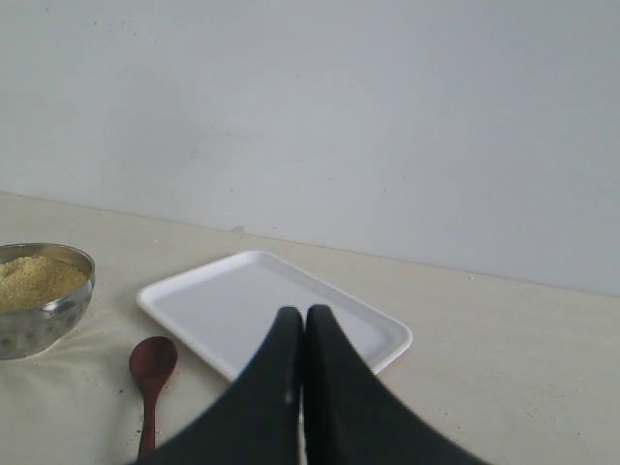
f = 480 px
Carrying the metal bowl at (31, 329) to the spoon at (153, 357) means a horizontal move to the right in the frame.
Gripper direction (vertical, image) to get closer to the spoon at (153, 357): down.
